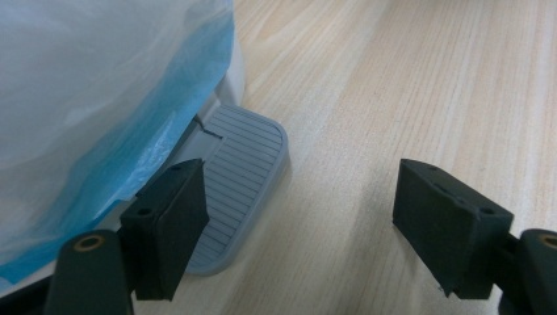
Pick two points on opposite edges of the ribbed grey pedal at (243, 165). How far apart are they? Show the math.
True size ≈ 6.3 cm
Endpoints: (231, 261), (250, 111)
Size in the image = √((250 - 231)² + (261 - 111)²) = 151 px
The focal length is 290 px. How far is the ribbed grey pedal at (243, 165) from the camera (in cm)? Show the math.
Distance = focal length · true size / size in the image = 290 · 6.3 / 151 = 12.1 cm
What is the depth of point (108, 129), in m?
0.073
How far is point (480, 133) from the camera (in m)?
0.121
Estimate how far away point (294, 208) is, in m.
0.117
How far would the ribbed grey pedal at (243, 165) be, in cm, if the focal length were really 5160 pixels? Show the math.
Distance = focal length · true size / size in the image = 5160 · 6.3 / 151 = 215.3 cm
